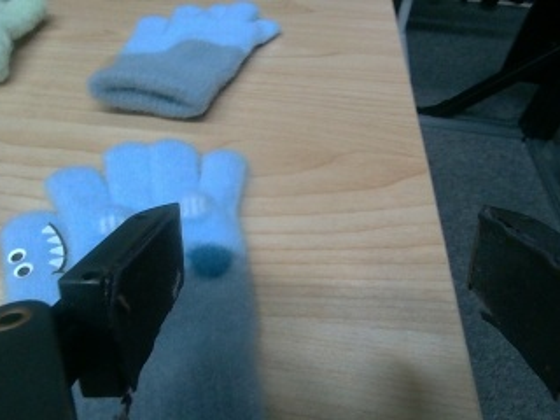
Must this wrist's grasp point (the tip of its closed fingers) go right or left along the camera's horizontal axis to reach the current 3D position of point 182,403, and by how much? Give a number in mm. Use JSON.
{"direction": "left", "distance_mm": 35}

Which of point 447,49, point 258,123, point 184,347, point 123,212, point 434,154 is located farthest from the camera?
point 447,49

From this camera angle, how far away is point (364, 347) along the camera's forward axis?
0.390 feet

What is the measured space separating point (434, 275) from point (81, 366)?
115mm

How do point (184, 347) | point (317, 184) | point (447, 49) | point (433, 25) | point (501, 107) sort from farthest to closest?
point (433, 25) > point (447, 49) > point (501, 107) > point (317, 184) > point (184, 347)

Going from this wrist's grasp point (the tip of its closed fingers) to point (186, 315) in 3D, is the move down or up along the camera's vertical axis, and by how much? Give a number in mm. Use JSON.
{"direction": "down", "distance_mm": 24}

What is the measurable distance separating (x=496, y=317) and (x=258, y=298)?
0.072m

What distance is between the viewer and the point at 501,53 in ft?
5.157

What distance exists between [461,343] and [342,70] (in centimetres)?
16.9

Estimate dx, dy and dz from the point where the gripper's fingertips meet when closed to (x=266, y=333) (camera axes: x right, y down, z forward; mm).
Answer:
(-15, 33, 9)

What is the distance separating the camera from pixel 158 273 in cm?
8.3

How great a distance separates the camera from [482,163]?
114.0cm

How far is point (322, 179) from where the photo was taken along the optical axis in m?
0.167

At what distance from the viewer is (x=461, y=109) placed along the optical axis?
1222mm

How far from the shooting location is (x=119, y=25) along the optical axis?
25.6 centimetres

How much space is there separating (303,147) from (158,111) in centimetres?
7.2

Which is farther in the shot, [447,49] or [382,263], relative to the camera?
[447,49]

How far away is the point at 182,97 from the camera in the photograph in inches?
6.99

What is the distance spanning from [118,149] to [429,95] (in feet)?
4.494

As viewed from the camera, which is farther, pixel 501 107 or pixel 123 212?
pixel 501 107

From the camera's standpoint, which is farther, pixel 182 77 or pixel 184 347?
pixel 182 77

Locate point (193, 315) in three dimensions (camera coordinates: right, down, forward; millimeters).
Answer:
(-25, 30, 110)

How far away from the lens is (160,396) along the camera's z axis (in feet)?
0.307

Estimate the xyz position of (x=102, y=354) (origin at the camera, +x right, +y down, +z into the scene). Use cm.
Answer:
(-3.1, 2.5, 6.7)

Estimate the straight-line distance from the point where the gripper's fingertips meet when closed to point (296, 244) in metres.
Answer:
0.033

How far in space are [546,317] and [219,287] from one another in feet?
0.273

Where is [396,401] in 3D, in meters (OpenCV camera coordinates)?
(0.034, 0.055, 0.109)
